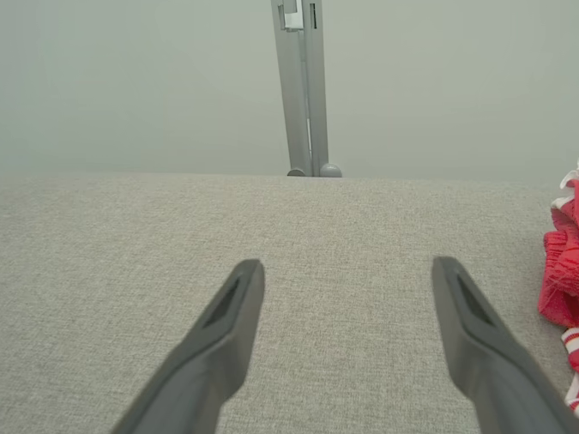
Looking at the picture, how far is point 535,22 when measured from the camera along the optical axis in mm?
558

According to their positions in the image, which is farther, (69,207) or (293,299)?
(69,207)

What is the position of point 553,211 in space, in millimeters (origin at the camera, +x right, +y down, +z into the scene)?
(174, -4, 263)

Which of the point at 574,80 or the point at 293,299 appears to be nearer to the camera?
the point at 293,299

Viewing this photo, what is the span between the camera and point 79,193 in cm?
44.4

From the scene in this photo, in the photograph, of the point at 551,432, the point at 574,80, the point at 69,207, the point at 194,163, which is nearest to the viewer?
the point at 551,432

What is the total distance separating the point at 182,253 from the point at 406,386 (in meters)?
0.19

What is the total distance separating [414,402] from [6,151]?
90.6 cm

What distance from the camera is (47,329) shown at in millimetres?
272

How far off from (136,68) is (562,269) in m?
0.70

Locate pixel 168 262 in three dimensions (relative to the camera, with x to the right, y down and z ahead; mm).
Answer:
(-86, 33, 315)

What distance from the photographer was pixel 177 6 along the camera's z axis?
0.66 meters

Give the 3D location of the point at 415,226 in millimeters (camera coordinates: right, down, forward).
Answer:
(99, 7, 323)

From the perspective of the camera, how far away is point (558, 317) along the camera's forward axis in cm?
22.2

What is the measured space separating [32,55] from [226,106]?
0.33 m

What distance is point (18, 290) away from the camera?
312 millimetres

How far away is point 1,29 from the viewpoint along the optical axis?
734 mm

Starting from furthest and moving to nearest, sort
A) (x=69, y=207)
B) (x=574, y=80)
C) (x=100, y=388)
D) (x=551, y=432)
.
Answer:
(x=574, y=80)
(x=69, y=207)
(x=100, y=388)
(x=551, y=432)

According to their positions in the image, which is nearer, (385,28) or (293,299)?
(293,299)

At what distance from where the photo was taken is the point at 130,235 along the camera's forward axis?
357 millimetres

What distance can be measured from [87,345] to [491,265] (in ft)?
0.85

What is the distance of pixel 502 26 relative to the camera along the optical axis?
0.57m

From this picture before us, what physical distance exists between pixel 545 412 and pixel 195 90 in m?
0.72
